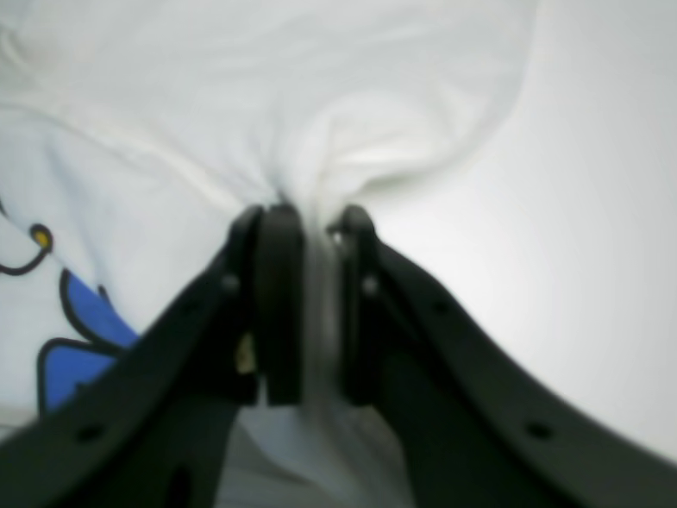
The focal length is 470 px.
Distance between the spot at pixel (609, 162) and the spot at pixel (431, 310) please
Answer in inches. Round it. They're about 5 inches apart.
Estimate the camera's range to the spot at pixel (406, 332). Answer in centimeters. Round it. About 8 centimeters.
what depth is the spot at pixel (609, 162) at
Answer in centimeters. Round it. The spot at pixel (609, 162) sits about 17 centimeters away.
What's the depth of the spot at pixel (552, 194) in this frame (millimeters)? It's about 169 millimeters away.
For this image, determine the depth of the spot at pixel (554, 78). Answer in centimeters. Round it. Looks like 17 centimeters.
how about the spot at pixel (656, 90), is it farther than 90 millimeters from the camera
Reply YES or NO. YES
